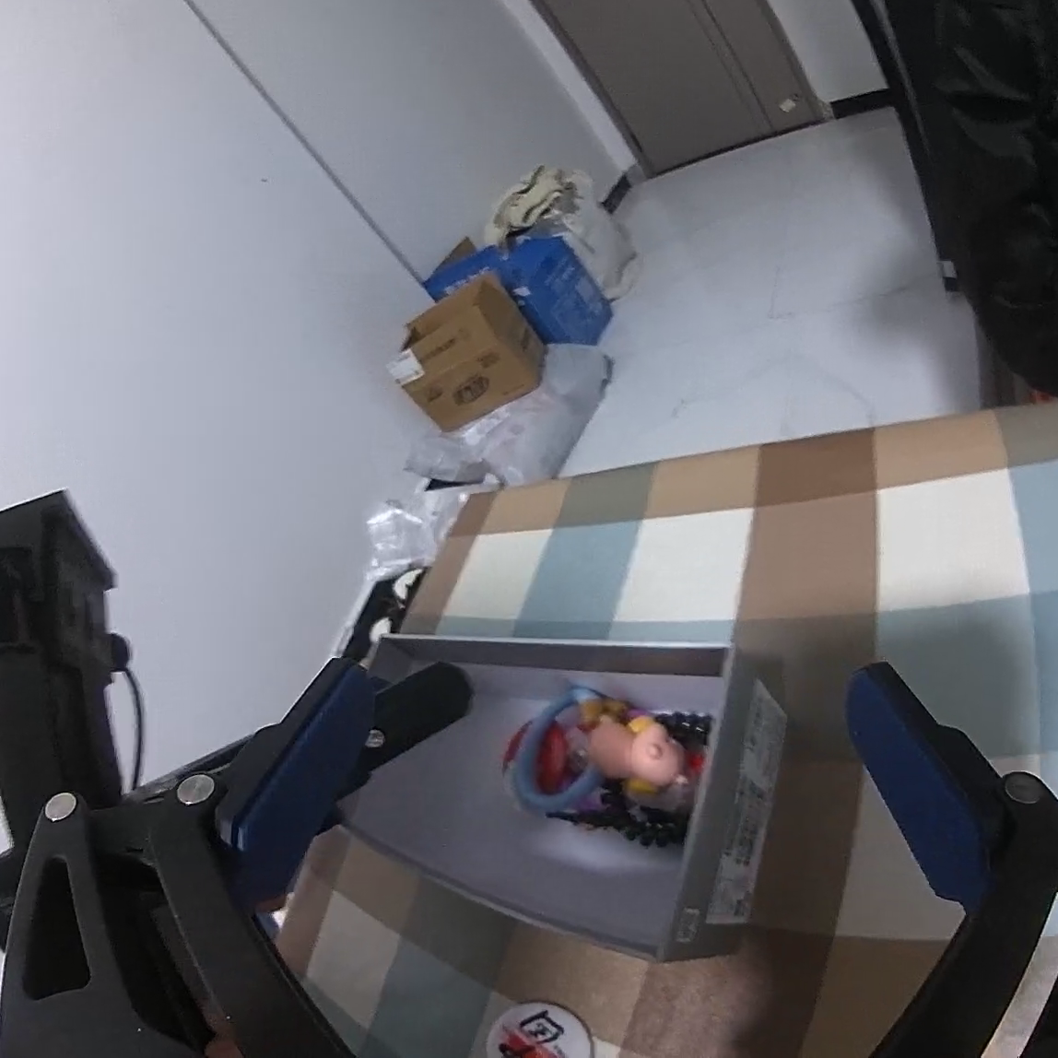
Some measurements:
I want to know how far the box at column 471, row 352 is from the camera. Round it. Say it as you would aloud. Answer: one hundred eight centimetres
Planning a pinch grasp on the box at column 471, row 352: how wide is it? Round it. Say it as you would aloud. Answer: twenty-eight centimetres
i need the depth for the black bag at column 1045, row 190
Round it. Say it as you would aloud. Answer: twenty-three centimetres
